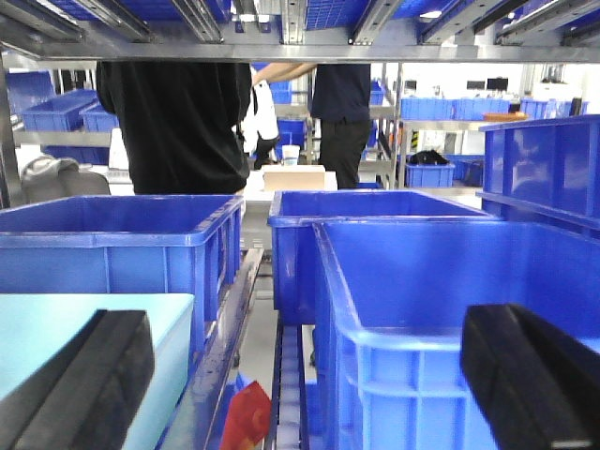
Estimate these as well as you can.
sensor-to-blue bin located at (x=94, y=267) distance	59 cm
